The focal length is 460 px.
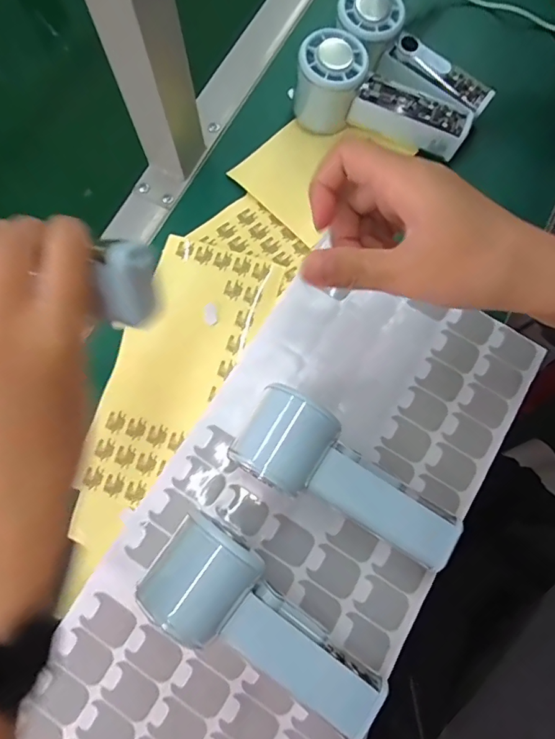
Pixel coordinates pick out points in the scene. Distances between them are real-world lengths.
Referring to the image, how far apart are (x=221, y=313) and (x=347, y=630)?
248 mm

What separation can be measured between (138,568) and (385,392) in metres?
0.213

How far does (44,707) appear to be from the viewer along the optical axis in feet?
0.970

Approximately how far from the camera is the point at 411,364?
0.352 metres

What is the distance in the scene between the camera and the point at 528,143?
417mm

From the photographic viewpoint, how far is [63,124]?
2.095 feet

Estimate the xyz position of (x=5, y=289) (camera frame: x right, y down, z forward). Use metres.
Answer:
(-0.109, -0.032, 0.185)

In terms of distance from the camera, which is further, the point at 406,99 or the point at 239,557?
the point at 406,99

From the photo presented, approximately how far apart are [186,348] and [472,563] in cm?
30.2

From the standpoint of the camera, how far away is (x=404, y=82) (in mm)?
396

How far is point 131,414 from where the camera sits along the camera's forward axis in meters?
0.358

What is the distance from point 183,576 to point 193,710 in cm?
8.8

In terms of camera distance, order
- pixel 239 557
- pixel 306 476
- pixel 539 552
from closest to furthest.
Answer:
1. pixel 239 557
2. pixel 306 476
3. pixel 539 552

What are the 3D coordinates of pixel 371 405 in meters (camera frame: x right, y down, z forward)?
(0.071, 0.027, 0.347)

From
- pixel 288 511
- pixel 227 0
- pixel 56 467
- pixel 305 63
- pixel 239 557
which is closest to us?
pixel 56 467

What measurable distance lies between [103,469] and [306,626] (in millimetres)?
184

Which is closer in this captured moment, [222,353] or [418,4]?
[222,353]

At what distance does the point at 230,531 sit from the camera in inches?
12.47

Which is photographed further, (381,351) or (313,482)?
(381,351)

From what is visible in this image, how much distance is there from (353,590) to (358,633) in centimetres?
2.6

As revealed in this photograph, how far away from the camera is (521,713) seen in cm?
22.7

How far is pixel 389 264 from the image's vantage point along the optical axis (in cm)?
21.6

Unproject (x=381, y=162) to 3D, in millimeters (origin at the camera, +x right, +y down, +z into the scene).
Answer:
(49, -97, 216)
